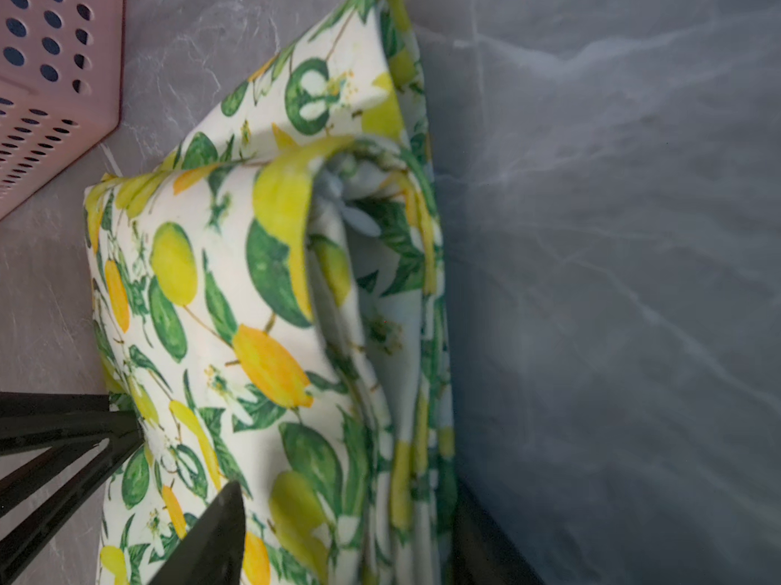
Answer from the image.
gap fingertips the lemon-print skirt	0.062 m
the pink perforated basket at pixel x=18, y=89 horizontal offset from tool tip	0.165 m to the left
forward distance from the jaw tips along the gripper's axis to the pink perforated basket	0.154 m
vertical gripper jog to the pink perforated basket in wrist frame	0.085 m up
